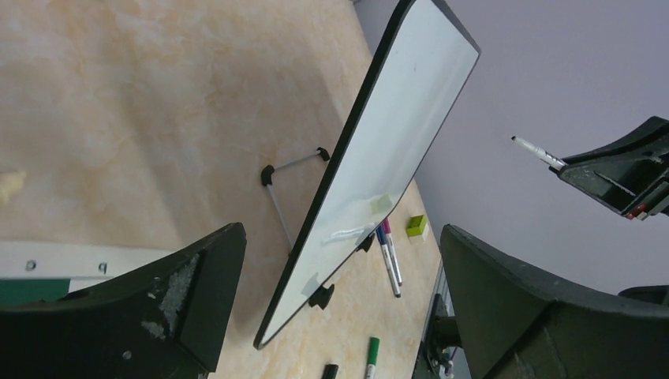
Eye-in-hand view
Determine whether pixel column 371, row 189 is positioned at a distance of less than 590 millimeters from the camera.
yes

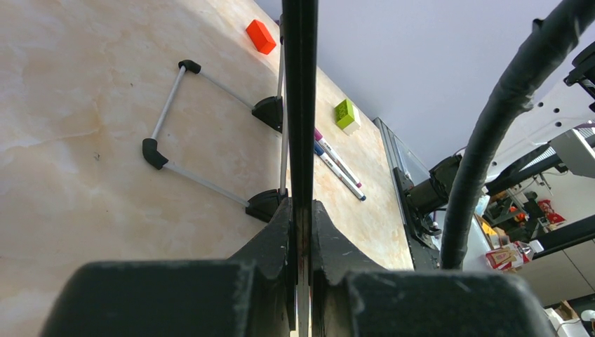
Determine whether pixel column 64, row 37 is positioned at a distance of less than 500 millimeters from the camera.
yes

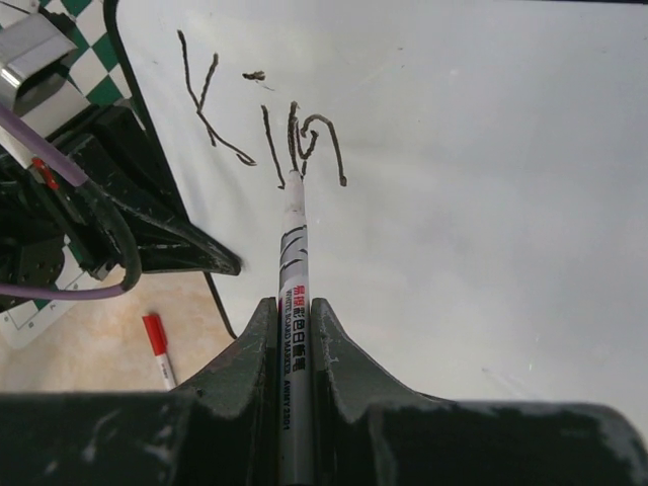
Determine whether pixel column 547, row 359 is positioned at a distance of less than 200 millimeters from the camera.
no

